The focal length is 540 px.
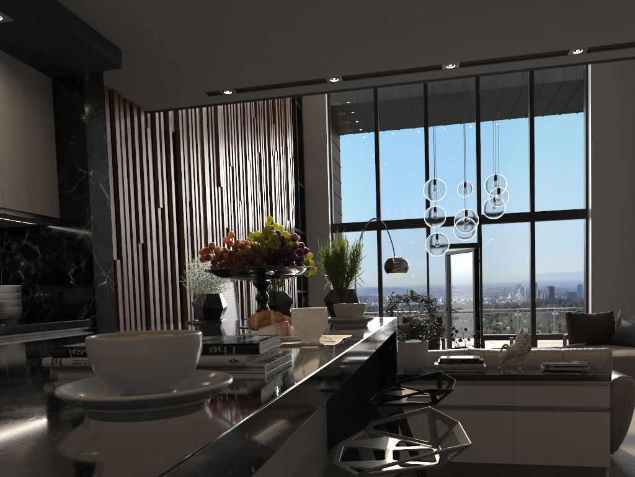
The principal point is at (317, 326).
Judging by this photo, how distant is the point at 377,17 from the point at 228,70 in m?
1.04

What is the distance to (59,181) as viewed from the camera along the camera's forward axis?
10.4ft

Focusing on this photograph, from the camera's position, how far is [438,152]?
9410mm

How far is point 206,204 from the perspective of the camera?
5022 millimetres

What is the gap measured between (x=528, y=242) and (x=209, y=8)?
7.74 metres

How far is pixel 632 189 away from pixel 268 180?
5831 mm

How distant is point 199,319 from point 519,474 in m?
2.47

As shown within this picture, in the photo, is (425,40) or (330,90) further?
(330,90)

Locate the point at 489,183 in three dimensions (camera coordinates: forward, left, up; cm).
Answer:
(560, -177, 148)

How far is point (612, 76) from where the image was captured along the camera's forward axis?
28.0 feet

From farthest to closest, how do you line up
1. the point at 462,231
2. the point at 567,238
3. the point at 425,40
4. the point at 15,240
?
the point at 567,238
the point at 462,231
the point at 15,240
the point at 425,40

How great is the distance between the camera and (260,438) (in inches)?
18.8

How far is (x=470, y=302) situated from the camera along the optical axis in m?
9.58

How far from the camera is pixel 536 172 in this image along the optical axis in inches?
358

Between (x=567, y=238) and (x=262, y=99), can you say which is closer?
(x=262, y=99)

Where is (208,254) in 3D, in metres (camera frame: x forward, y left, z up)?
(1.70, 0.34, 0.23)

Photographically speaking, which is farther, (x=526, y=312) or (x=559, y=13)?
(x=526, y=312)

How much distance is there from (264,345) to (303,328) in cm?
34

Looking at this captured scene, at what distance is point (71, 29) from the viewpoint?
2.61 m

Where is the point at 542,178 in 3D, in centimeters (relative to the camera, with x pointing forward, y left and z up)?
(909, -377, 248)

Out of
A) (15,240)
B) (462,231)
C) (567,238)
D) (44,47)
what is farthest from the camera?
(567,238)

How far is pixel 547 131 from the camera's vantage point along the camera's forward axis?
9.03 m

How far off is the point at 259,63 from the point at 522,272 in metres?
7.15
